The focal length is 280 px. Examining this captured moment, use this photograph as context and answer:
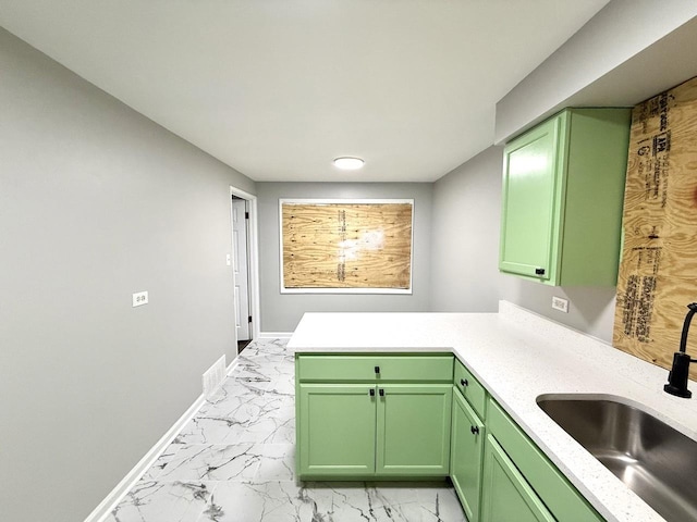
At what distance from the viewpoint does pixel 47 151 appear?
49.8 inches

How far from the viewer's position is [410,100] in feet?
5.45

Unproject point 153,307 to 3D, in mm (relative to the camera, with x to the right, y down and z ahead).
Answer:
(-1365, 323, 1946)

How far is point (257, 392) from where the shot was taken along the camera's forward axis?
112 inches

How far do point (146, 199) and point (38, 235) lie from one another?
2.37ft

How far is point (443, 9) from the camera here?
1.00m

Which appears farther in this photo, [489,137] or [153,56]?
[489,137]

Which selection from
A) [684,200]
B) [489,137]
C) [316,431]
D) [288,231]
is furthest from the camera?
[288,231]

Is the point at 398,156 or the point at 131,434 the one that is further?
the point at 398,156

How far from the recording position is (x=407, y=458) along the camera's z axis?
1656 millimetres

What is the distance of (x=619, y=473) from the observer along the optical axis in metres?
1.01

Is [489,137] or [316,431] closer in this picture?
[316,431]

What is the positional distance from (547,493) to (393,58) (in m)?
1.74

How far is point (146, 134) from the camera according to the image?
1895 millimetres

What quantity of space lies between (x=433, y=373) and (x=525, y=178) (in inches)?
47.2

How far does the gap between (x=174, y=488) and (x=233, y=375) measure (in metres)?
1.49

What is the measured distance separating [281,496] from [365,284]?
9.46 ft

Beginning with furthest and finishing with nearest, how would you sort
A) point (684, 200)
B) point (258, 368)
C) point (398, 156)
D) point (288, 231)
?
1. point (288, 231)
2. point (258, 368)
3. point (398, 156)
4. point (684, 200)

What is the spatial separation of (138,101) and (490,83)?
2033 millimetres

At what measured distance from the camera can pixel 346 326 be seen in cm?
197

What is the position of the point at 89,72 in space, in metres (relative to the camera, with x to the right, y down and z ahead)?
(-1.29, -0.94, 1.39)

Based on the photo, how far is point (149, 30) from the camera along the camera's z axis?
1.11 metres

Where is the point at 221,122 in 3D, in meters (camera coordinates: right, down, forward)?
(-0.90, -0.99, 1.99)
